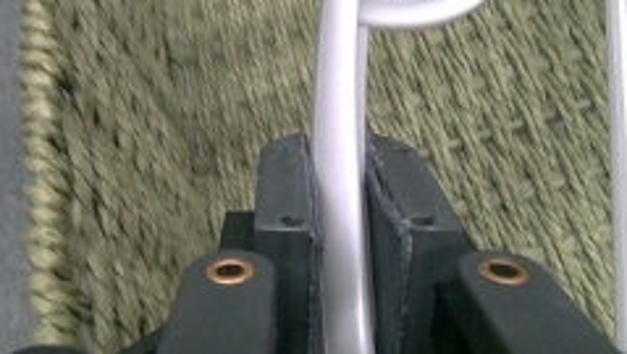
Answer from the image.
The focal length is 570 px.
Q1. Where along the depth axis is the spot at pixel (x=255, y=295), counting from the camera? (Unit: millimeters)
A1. 68

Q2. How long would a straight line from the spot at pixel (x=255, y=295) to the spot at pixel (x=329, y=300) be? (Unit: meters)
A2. 0.021

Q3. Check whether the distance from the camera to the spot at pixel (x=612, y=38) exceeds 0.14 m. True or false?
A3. true

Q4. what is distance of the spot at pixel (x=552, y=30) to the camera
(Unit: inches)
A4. 9.0

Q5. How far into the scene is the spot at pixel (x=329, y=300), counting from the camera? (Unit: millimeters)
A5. 87

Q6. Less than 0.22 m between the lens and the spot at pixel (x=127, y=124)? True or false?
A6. true

